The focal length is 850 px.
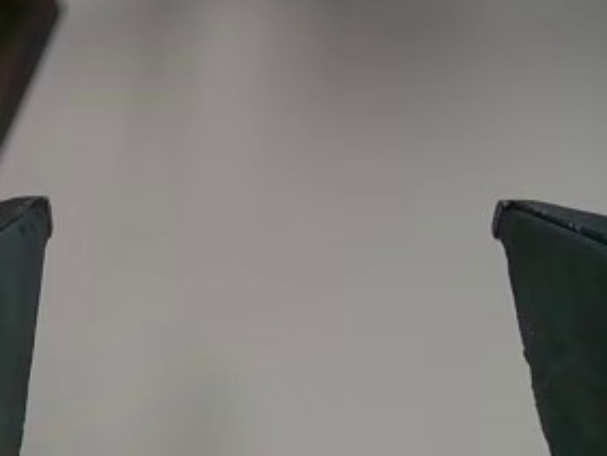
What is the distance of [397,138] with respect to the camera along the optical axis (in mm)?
280

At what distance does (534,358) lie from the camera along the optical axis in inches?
3.95

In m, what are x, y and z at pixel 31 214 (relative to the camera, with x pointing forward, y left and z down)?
(0.095, 0.031, -0.002)

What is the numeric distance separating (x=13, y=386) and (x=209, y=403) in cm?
14.4

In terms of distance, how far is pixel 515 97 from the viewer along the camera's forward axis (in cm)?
28.7

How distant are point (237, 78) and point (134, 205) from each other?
65mm

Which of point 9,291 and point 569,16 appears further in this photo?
point 569,16

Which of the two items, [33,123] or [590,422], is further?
[33,123]

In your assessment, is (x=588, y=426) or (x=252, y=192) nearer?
(x=588, y=426)

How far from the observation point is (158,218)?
266mm

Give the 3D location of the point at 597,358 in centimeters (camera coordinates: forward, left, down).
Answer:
(8.5, -2.8, 1.2)

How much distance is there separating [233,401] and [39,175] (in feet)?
0.362

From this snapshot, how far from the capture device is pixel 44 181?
279 mm

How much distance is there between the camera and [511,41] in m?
0.305

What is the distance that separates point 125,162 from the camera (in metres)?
0.282

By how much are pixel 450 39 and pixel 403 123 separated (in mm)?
45

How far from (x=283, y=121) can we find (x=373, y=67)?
4.0cm

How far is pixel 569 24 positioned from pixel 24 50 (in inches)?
7.77

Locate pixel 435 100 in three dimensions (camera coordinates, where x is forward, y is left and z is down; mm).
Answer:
(289, -44, -43)

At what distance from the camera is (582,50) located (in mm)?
299

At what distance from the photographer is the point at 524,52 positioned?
30.1 cm
